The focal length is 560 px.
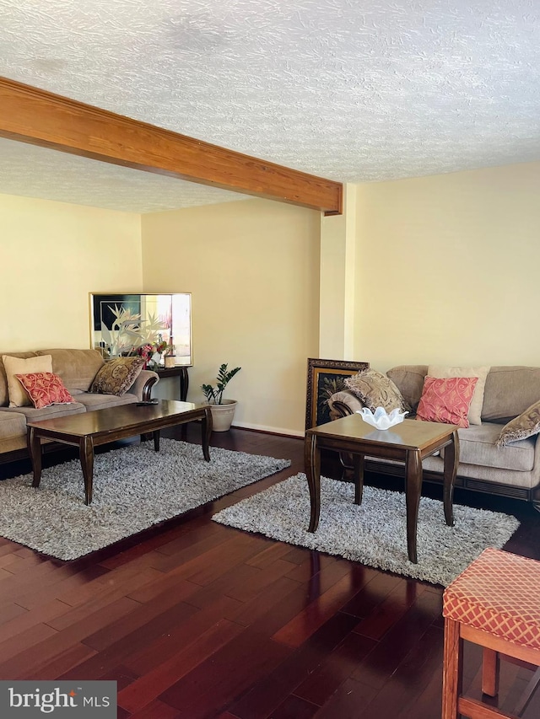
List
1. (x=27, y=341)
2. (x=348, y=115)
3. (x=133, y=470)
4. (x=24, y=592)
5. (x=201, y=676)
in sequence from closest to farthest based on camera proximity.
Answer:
(x=201, y=676) → (x=24, y=592) → (x=348, y=115) → (x=133, y=470) → (x=27, y=341)

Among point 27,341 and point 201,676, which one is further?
point 27,341

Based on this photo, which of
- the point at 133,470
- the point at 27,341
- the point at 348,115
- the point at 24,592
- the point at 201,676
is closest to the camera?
the point at 201,676

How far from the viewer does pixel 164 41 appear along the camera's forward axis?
224 centimetres

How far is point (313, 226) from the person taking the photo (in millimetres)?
5500

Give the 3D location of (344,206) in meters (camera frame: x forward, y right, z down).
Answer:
(5.08, 0.68, -1.39)

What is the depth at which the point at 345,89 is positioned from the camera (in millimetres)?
2793

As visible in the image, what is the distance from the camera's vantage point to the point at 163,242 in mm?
6703

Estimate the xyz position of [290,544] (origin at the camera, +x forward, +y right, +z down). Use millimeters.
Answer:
(3188, 118, 1052)

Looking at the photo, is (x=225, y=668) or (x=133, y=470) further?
(x=133, y=470)

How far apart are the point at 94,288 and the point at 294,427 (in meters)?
2.80

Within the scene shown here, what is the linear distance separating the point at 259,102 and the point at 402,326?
2.64m

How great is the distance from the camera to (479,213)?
4.55 meters

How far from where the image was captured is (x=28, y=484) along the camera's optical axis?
416 centimetres

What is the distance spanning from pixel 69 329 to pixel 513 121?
480 centimetres

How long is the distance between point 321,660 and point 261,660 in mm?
233

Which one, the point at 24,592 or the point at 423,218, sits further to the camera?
the point at 423,218

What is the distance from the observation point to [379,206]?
5.05 meters

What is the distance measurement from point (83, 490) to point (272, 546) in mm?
1603

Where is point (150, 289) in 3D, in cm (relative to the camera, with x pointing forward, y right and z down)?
(690, -147, -86)

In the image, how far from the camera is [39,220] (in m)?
5.82

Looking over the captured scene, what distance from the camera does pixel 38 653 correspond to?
2.21 meters

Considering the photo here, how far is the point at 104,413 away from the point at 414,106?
126 inches
